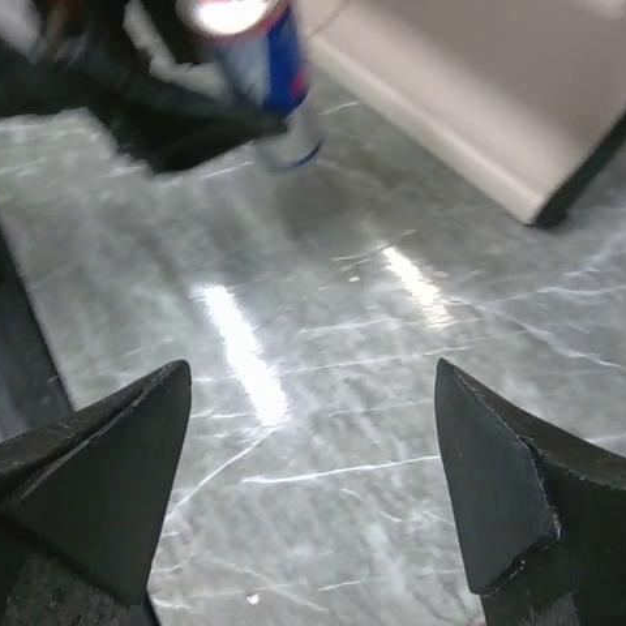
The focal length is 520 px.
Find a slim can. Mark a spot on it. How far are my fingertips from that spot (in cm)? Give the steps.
Where the fingertips would meet: at (309, 374), depth ≈ 14.9 cm
Slim can: at (253, 38), depth ≈ 24.2 cm
Forward = object depth - fingertip depth = 24.2 - 14.9 = 9.3 cm
Right of the fingertips ≈ -3.0 cm
Down from the fingertips ≈ -14.8 cm
Distance = √(forward² + right² + down²) = √(9.3² + (-3.0)² + (-14.8)²) = 17.7 cm
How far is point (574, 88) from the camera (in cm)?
36.4
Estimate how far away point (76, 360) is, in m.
0.434
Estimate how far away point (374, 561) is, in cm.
35.5
